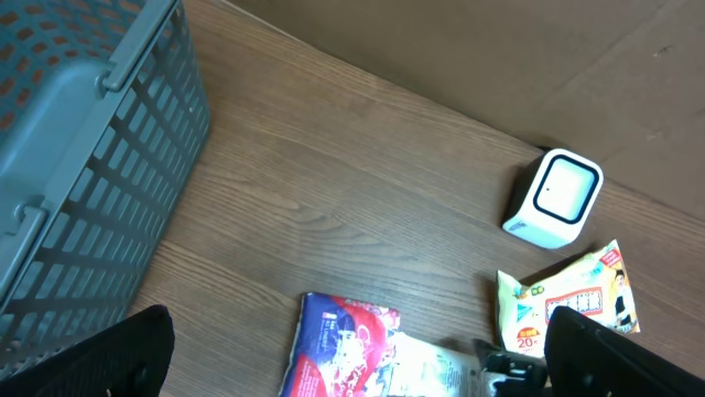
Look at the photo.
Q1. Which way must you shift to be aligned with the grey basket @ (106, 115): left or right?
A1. Left

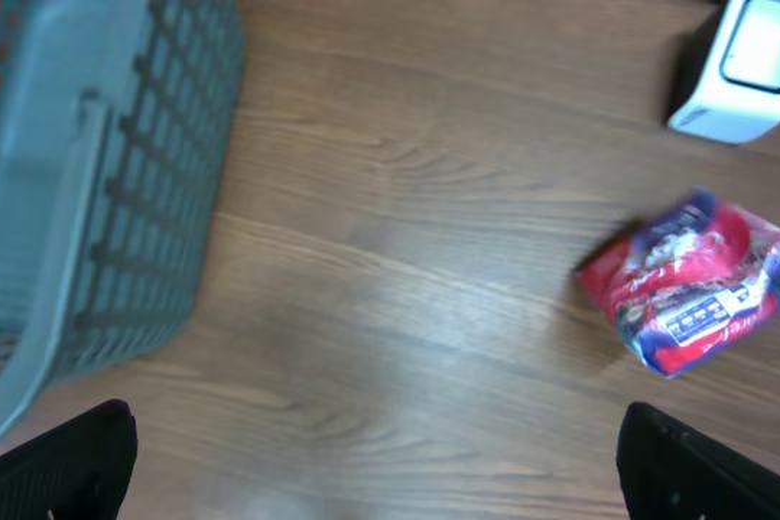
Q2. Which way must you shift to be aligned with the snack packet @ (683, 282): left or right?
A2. Right

